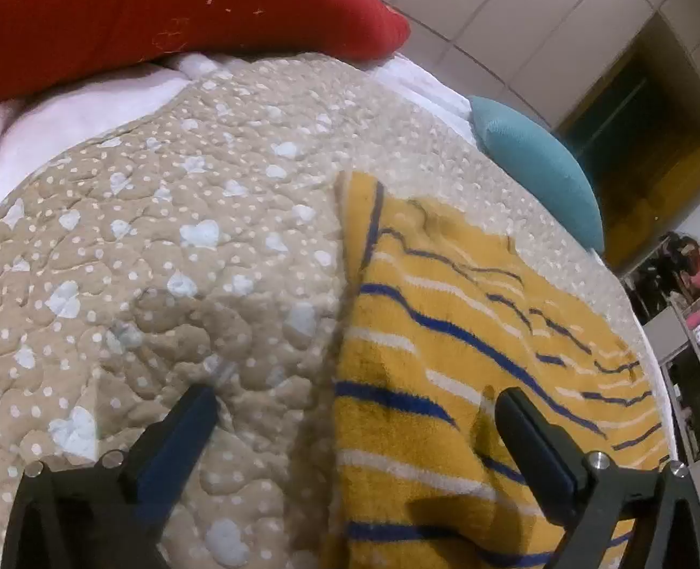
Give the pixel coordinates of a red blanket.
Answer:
[146, 1]

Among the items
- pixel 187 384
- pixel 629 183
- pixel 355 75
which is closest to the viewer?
pixel 187 384

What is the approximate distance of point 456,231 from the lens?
0.713ft

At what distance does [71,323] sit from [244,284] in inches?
2.81

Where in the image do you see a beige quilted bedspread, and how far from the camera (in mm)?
[173, 254], 119 mm

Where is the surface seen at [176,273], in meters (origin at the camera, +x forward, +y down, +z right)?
(0.116, -0.004, -0.067)

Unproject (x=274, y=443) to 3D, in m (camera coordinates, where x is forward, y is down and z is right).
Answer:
(0.099, 0.053, -0.025)

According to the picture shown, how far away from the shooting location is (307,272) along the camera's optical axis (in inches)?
6.01

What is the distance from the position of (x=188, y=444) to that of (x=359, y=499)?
0.049 m

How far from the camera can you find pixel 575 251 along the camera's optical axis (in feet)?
1.688

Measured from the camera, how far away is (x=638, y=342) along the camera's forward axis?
47.9cm

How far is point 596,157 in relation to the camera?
2353 millimetres

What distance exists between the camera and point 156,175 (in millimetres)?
135

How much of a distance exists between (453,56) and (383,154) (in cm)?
182.6

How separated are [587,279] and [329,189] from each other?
1.599 feet

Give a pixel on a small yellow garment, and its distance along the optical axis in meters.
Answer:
(447,362), 0.115 meters

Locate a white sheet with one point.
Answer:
(65, 109)

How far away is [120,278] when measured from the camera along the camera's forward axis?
0.101 meters

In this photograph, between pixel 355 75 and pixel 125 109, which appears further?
pixel 355 75

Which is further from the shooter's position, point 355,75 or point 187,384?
point 355,75

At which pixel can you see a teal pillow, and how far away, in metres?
[539, 168], 0.599 metres

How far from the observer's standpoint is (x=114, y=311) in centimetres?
9.3
